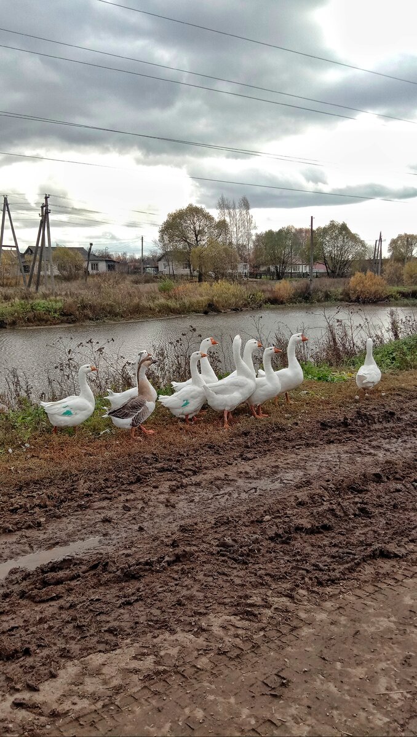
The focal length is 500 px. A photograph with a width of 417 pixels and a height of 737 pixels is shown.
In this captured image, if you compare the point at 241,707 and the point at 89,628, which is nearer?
the point at 241,707

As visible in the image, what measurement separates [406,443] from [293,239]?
6184 cm

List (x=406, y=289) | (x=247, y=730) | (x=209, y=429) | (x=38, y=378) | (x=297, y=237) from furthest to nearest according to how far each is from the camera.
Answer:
1. (x=297, y=237)
2. (x=406, y=289)
3. (x=38, y=378)
4. (x=209, y=429)
5. (x=247, y=730)

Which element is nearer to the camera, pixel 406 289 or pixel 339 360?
pixel 339 360

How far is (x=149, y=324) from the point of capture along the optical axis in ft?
86.7

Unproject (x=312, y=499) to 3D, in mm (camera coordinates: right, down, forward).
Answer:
(1023, 1296, 4891)

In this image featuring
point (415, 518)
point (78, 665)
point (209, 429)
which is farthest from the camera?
point (209, 429)

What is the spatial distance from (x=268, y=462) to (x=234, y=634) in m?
3.24

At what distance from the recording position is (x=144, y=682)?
2693 millimetres

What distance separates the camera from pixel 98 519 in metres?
4.85

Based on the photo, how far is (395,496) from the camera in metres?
4.95

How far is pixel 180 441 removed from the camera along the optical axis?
7.11m

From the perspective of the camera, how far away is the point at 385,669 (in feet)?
9.02

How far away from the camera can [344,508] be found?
464cm

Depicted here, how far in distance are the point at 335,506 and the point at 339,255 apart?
63.6m

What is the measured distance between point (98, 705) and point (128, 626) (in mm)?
609

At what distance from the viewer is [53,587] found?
145 inches

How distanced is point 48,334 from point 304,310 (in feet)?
55.4

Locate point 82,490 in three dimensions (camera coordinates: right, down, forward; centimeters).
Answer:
(-139, 135, 547)

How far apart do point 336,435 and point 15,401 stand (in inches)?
258

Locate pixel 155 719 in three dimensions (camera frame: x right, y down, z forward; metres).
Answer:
(-0.27, 1.75, 2.47)

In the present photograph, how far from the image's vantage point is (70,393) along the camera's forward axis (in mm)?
10594

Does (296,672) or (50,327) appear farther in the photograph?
(50,327)
